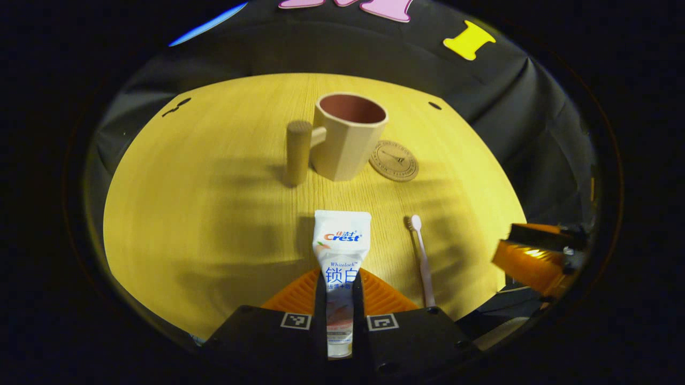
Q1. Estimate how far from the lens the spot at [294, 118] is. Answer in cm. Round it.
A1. 28 centimetres

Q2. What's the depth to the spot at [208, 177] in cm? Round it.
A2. 19 centimetres

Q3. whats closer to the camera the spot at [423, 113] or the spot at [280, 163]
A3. the spot at [280, 163]

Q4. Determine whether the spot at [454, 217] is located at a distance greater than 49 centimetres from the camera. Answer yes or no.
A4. no

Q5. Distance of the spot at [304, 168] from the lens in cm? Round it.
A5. 18 centimetres

